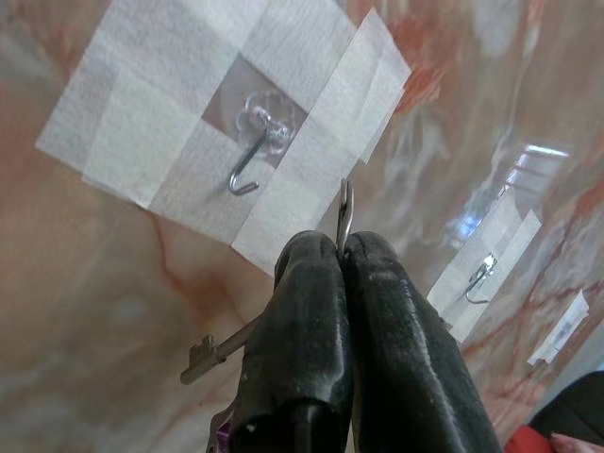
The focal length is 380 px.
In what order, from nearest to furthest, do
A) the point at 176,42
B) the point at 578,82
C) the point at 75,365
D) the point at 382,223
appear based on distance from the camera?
1. the point at 176,42
2. the point at 75,365
3. the point at 382,223
4. the point at 578,82

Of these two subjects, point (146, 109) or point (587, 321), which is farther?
point (587, 321)

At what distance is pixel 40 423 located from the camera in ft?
0.425

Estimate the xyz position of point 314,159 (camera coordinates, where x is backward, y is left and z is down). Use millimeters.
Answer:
(-143, -6, -24)

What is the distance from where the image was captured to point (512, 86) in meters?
0.188

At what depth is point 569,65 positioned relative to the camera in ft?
0.686

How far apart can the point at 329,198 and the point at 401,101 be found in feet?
0.161

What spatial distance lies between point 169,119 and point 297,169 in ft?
0.162

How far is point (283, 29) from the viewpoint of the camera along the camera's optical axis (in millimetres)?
117

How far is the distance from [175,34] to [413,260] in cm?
15.9

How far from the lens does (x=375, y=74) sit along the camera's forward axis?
141mm

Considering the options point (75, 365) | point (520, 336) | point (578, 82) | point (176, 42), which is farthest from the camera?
point (520, 336)

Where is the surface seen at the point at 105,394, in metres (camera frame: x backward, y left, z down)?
(-0.138, 0.071, 0.062)

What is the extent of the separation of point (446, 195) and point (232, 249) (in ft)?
0.392

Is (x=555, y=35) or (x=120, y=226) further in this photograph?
(x=555, y=35)

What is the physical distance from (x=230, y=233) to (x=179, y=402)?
0.256 ft

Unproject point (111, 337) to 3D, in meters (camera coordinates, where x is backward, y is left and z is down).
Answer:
(-0.130, 0.064, 0.039)

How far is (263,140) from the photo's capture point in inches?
5.07

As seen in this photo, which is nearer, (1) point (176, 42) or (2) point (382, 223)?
(1) point (176, 42)

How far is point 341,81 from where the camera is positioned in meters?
0.135

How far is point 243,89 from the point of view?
118 mm

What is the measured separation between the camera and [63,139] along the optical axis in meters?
0.099

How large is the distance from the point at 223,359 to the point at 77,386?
0.050 meters
